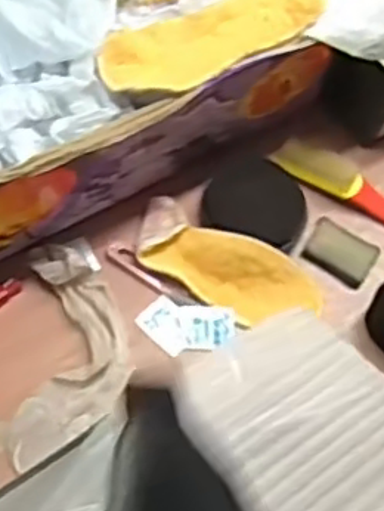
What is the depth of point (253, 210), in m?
0.725
